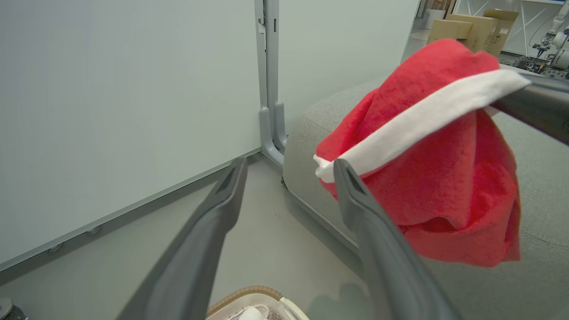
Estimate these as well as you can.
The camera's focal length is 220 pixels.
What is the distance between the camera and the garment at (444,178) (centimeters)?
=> About 14.1 cm from the camera.
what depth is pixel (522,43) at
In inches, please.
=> 100.7 in, roughly.
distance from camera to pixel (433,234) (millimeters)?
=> I'd say 166 mm.
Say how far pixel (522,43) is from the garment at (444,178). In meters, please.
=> ~4.037 m
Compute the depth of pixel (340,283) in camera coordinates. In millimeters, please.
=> Roughly 520 mm.
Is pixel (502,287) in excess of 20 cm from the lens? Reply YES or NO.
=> YES.
